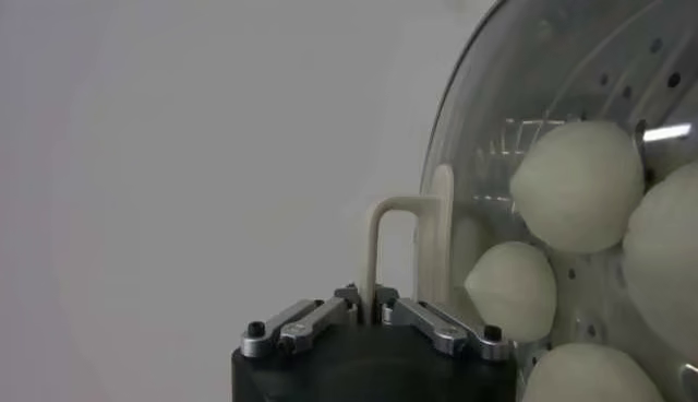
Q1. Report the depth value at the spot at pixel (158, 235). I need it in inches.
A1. 19.5 inches

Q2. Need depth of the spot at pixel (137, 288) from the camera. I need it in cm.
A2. 49.1 centimeters

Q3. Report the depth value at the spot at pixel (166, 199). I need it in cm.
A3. 49.5 centimeters

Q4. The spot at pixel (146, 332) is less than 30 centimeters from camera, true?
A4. Nope

